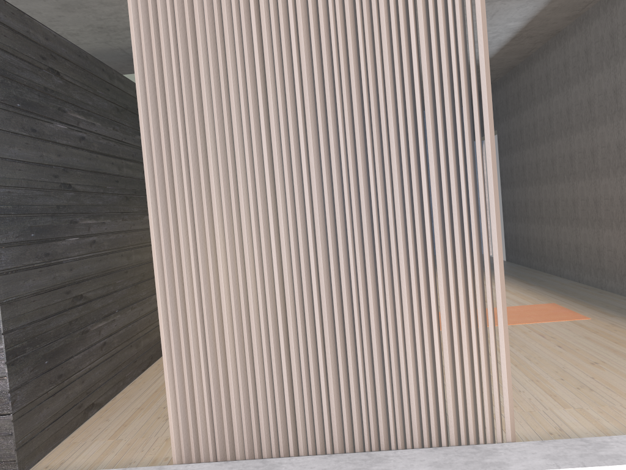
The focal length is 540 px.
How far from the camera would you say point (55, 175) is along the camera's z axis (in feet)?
9.37

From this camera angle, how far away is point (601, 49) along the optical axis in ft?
16.7

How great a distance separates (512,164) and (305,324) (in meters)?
6.90

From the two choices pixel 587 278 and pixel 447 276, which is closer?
pixel 447 276

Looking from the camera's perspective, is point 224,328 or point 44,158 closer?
point 224,328

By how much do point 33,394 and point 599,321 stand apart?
390 cm

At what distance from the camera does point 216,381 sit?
5.83ft

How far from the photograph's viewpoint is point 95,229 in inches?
129

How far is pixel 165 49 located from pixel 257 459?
1.35 m

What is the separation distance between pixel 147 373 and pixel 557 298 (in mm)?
3830

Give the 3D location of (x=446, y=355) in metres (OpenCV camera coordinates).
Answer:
(0.43, 0.38, 1.73)

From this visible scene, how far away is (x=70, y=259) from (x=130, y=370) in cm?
104

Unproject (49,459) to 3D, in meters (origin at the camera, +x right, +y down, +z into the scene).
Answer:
(-1.22, 1.04, 2.51)

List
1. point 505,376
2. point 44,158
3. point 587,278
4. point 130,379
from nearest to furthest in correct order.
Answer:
1. point 505,376
2. point 44,158
3. point 130,379
4. point 587,278

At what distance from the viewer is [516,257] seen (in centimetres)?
802

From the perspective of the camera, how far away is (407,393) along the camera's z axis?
175 cm

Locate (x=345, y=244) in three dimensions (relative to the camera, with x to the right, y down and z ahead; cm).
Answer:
(10, 3, 174)

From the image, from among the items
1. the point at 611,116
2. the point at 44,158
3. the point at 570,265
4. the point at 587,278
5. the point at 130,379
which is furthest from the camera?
the point at 570,265

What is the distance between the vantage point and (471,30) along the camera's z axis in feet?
5.49

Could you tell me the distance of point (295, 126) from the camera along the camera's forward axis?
173cm

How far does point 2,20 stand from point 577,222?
18.3 feet

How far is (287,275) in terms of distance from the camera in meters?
1.73
